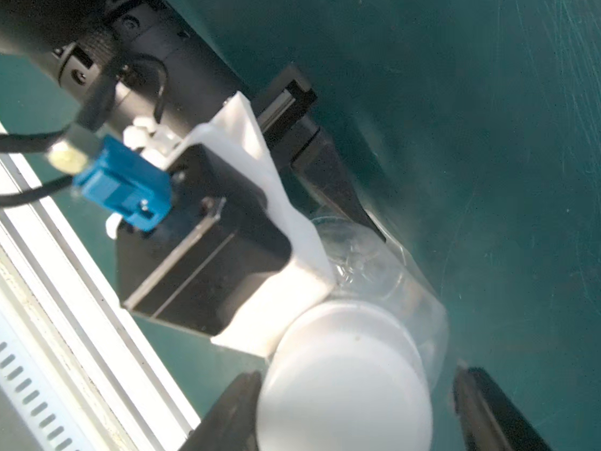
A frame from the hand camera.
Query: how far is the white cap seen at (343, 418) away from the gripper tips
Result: approx. 0.016m
